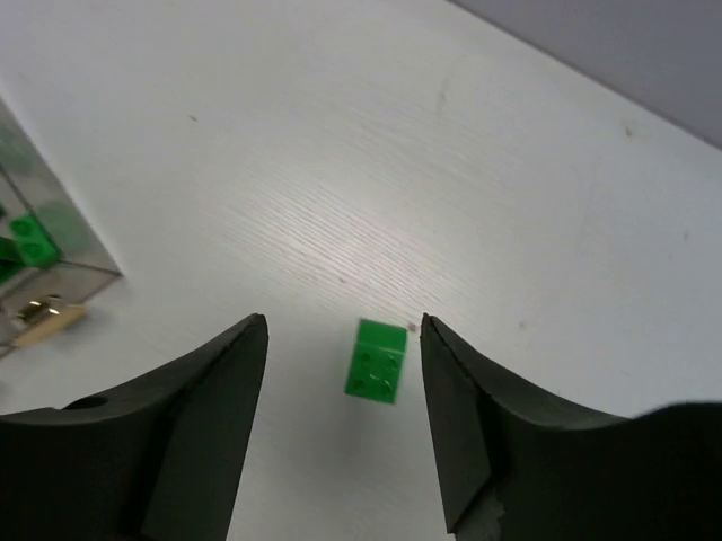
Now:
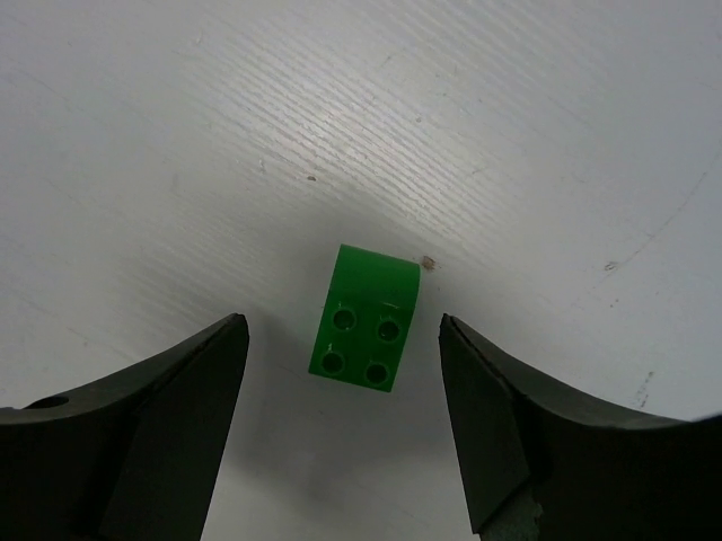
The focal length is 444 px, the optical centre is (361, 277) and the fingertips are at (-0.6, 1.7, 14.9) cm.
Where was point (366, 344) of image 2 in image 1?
[378, 373]
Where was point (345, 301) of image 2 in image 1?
[365, 348]
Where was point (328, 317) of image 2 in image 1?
[355, 358]
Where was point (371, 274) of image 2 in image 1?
[379, 333]
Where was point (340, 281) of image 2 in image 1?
[361, 337]
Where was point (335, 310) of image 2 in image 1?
[359, 353]
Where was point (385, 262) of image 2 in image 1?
[386, 326]
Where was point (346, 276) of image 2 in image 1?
[365, 335]
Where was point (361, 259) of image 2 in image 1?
[373, 325]
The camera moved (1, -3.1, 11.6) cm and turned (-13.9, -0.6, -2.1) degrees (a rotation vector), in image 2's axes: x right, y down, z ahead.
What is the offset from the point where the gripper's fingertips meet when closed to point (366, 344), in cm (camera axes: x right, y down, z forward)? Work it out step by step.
Same point in image 1: (378, 373)
Lens distortion: small
Corrected for the turn = (378, 373) rotated by (13.9, 0.6, 2.1) degrees = (381, 264)
Disparity in y = 264 - 344 = -80 px
Pixels from centre = 264 - 277 = -13 px
Depth = (focal length × move down - pixels from centre × move ahead) / disparity = (444 × (-3.1) - (-13) × 11.6) / (-80) = (-1376.4 - (-150.8)) / (-80) = -1225.6 / (-80) = 15.3 cm
Right of the camera = (x - centre x) × depth / focal length = (366 - 361) × 15.3 / 444 = 0.2 cm
Down from the camera = (y - centre y) × depth / focal length = (344 - 277) × 15.3 / 444 = 2.3 cm
From the fingertips = (right, down, depth) - fingertips = (0.2, 2.3, 15.3) - (-0.6, 1.7, 14.9) = (0.8, 0.6, 0.4) cm
Would closing now pinch that exact spot? yes
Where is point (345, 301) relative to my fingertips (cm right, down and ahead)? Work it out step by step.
Same point in image 1: (365, 348)
Lens distortion: small
Corrected for the turn = (365, 348) rotated by (13.9, 0.6, 2.1) degrees = (369, 240)
Disparity in y = 240 - 301 = -61 px
Pixels from centre = 240 - 277 = -37 px
Depth = (focal length × move down - pixels from centre × move ahead) / disparity = (444 × (-3.1) - (-37) × 11.6) / (-61) = (-1376.4 - (-429.2)) / (-61) = -947.2 / (-61) = 15.5 cm
Right of the camera = (x - centre x) × depth / focal length = (345 - 361) × 15.5 / 444 = -0.6 cm
Down from the camera = (y - centre y) × depth / focal length = (301 - 277) × 15.5 / 444 = 0.8 cm
From the fingertips = (right, down, depth) - fingertips = (-0.6, 0.8, 15.5) - (-0.6, 1.7, 14.9) = (0.0, -0.9, 0.6) cm
Would closing now pinch that exact spot? maybe
